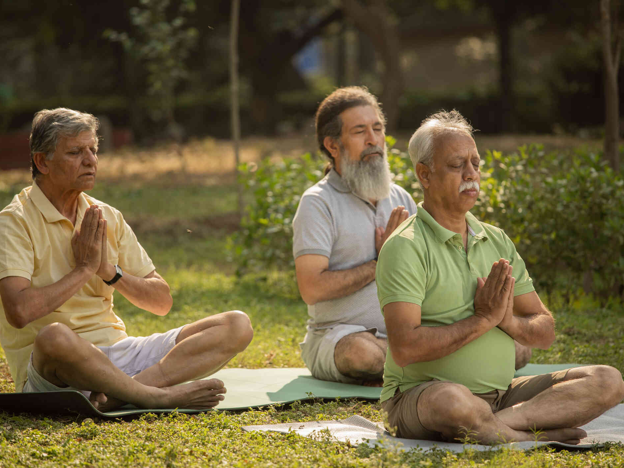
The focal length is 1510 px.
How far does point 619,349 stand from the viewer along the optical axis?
10.4 metres

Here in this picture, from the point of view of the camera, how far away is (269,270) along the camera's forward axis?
15.9m

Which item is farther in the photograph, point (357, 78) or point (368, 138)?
point (357, 78)

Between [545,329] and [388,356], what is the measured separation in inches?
28.0

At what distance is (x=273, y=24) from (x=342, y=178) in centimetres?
3794

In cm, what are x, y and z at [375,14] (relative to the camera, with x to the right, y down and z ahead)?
(136, -467, 3199)

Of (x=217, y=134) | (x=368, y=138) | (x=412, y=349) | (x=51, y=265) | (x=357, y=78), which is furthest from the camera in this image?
(x=357, y=78)

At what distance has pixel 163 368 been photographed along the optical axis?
7843mm

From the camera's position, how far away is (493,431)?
6.26 meters

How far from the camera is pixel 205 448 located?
643 cm

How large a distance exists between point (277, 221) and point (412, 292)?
8.17 m

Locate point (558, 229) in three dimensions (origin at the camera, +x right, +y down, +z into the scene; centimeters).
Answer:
(206, -3, 1263)

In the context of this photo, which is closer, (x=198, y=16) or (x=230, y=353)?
(x=230, y=353)

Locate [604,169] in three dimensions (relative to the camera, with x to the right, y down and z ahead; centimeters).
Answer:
(253, -55, 1303)

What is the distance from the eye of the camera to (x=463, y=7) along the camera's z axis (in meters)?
42.0

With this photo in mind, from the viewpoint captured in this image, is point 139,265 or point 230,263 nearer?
point 139,265

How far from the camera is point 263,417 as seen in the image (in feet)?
25.1

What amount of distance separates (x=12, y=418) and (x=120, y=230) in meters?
1.23

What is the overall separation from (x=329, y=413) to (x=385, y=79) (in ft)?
86.0

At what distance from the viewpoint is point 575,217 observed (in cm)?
1236

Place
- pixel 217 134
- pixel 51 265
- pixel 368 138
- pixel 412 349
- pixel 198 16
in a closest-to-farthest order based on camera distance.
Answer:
pixel 412 349
pixel 51 265
pixel 368 138
pixel 198 16
pixel 217 134

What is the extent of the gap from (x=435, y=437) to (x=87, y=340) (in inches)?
72.7

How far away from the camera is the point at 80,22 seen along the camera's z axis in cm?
4040
